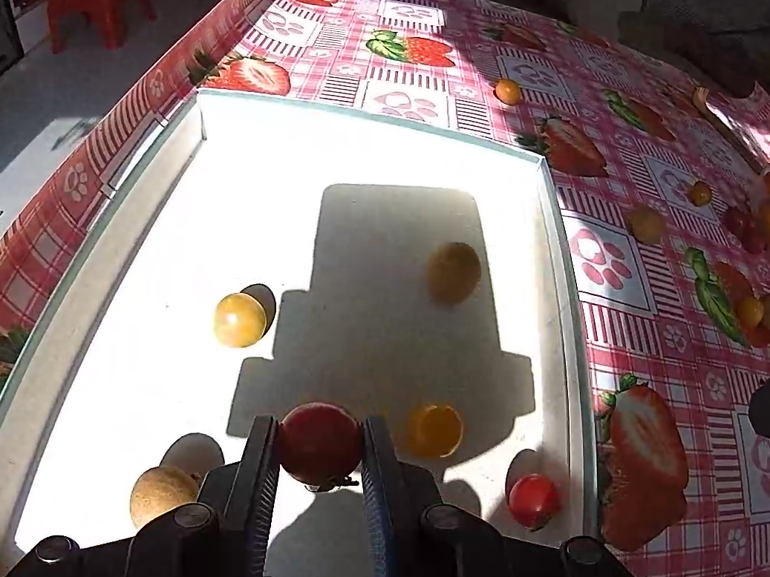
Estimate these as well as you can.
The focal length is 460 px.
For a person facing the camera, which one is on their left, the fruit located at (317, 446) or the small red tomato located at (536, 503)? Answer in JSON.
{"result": "the small red tomato"}

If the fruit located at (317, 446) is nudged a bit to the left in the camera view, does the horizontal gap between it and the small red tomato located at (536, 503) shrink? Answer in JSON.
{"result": "no"}

